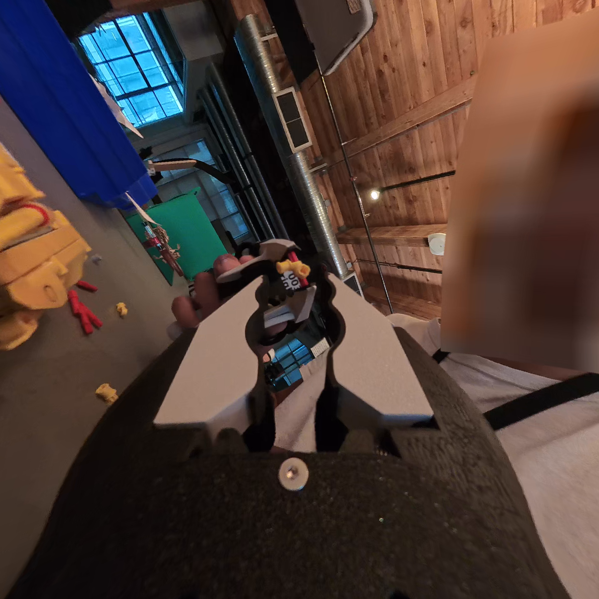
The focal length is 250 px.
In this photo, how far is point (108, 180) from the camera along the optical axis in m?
0.363

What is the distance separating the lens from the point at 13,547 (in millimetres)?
80

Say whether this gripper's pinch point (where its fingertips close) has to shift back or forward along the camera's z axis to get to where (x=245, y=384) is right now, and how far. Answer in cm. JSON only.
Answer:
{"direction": "back", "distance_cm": 8.1}

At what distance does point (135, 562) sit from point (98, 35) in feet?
26.351

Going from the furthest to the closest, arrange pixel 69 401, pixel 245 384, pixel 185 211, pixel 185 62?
pixel 185 62 → pixel 185 211 → pixel 69 401 → pixel 245 384

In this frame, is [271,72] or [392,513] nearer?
[392,513]

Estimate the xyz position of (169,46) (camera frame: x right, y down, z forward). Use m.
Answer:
(-2.447, -4.751, 4.721)

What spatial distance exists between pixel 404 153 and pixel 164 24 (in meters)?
5.070

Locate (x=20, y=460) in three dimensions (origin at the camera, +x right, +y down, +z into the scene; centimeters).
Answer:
(-10.8, 6.2, 9.7)

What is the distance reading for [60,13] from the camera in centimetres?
95.0

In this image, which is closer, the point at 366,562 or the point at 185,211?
the point at 366,562

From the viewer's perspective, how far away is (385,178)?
3386mm

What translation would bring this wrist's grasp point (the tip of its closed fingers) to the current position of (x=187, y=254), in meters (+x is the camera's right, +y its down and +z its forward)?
(-0.592, -0.221, 1.170)

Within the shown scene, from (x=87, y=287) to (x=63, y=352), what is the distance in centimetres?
9.1

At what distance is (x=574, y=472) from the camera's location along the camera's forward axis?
0.191m

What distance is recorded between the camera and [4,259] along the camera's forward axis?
0.076 m

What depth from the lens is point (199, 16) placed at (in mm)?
4232

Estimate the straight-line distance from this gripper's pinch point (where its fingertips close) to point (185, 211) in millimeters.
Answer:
1356

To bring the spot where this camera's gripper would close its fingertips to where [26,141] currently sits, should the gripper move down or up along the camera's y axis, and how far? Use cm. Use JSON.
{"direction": "up", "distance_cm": 17.2}

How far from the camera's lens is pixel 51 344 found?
14.7 centimetres

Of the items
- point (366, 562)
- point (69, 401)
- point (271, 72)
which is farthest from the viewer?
point (271, 72)

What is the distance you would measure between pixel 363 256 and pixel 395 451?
16.032ft

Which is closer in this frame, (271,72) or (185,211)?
(185,211)

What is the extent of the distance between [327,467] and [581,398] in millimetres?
317

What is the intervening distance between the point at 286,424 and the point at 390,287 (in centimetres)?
445.2

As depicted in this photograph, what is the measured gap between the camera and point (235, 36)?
308.5 cm

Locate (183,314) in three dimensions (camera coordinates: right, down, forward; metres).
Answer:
(-0.101, 0.013, 0.218)
